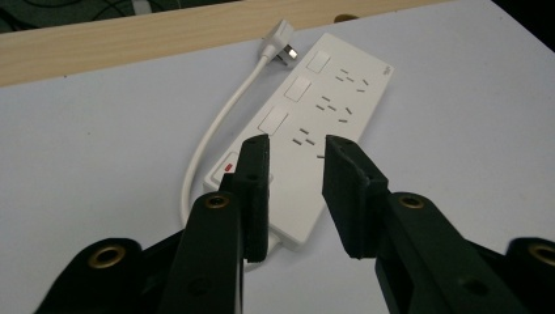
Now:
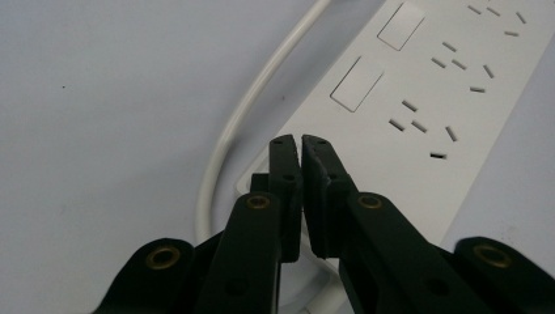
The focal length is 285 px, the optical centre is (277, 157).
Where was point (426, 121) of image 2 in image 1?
[314, 138]
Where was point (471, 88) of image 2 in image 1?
[339, 120]
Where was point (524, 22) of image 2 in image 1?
[367, 84]
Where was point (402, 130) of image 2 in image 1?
[300, 144]
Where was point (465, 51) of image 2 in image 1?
[335, 100]
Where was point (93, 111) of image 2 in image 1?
[109, 147]
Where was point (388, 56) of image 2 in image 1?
[290, 105]
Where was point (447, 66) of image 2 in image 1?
[325, 109]
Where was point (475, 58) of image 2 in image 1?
[341, 104]
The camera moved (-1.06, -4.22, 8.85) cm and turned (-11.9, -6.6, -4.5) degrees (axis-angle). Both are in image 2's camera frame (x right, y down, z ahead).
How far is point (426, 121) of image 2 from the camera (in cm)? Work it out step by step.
In image 1: (314, 138)
Lens distortion: small
With the camera's turn undone = (314, 138) rotated by (11.9, 6.6, 4.5) degrees = (354, 80)
Shift in x = 354 - 426 = -72 px
Pixels from centre = 354 - 277 = 77 px
Depth = (focal length · move right - pixels from centre · move ahead) / shift = (285 · (-1.06) - 77 · 8.85) / (-72) = (-302.1 - 681.45) / (-72) = -983.55 / (-72) = 13.7 cm
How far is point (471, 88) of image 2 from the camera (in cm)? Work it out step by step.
In image 1: (339, 120)
Lens distortion: small
With the camera's turn undone = (339, 120) rotated by (11.9, 6.6, 4.5) degrees = (384, 62)
Shift in x = 384 - 471 = -87 px
Pixels from centre = 384 - 277 = 107 px
Depth = (focal length · move right - pixels from centre · move ahead) / shift = (285 · (-1.06) - 107 · 8.85) / (-87) = (-302.1 - 946.95) / (-87) = -1249.05 / (-87) = 14.4 cm
